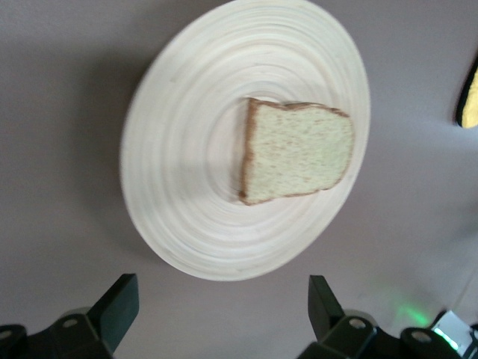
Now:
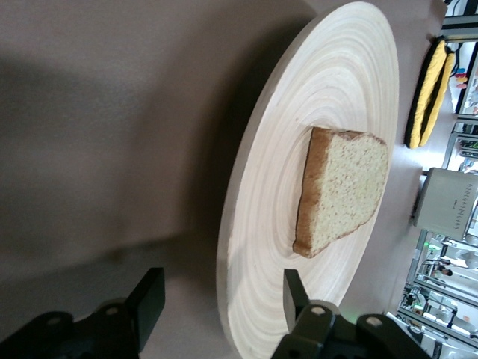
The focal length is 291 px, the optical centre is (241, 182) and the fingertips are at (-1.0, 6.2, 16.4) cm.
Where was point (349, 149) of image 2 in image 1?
[289, 118]
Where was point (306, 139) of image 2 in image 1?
[242, 108]
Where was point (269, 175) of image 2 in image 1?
[191, 133]
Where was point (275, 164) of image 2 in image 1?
[197, 125]
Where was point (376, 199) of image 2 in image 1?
[340, 168]
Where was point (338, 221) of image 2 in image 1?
[285, 181]
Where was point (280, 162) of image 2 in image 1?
[205, 124]
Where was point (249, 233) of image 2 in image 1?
[169, 171]
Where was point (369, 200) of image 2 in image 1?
[329, 167]
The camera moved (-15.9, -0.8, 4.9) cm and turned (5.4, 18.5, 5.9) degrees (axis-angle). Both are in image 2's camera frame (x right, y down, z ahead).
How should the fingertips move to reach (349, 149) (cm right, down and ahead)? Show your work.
Same point in image 1: (289, 118)
Lens distortion: small
Without the rotation = (289, 118) rotated by (-5.4, -18.5, -5.9) degrees = (189, 147)
Parallax in x = 189 - 349 = -160 px
Pixels from centre = 189 - 241 = -52 px
Depth = (focal length * move right - pixels from centre * move ahead) / parallax = (291 * (-15.9) - (-52) * 4.9) / (-160) = (-4626.9 - (-254.8)) / (-160) = -4372.1 / (-160) = 27.3 cm
Right of the camera ≈ 10.3 cm
Down from the camera ≈ -3.2 cm
From the fingertips = (right, down, depth) - fingertips = (10.3, -3.2, 27.3) - (-1.0, 6.2, 16.4) = (11.3, -9.4, 10.9) cm
Between the fingers? no
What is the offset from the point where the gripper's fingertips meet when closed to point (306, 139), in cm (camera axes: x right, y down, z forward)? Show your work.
Same point in image 1: (242, 108)
Lens distortion: small
Without the rotation = (242, 108) rotated by (-5.4, -18.5, -5.9) degrees = (139, 139)
Parallax in x = 139 - 306 = -167 px
Pixels from centre = 139 - 241 = -102 px
Depth = (focal length * move right - pixels from centre * move ahead) / parallax = (291 * (-15.9) - (-102) * 4.9) / (-167) = (-4626.9 - (-499.8)) / (-167) = -4127.1 / (-167) = 24.7 cm
Right of the camera = (x - centre x) * depth / focal length = (306 - 241) * 24.7 / 291 = 5.5 cm
Down from the camera = (y - centre y) * depth / focal length = (139 - 182) * 24.7 / 291 = -3.6 cm
From the fingertips = (right, down, depth) - fingertips = (5.5, -3.6, 24.7) - (-1.0, 6.2, 16.4) = (6.5, -9.8, 8.3) cm
Between the fingers? no
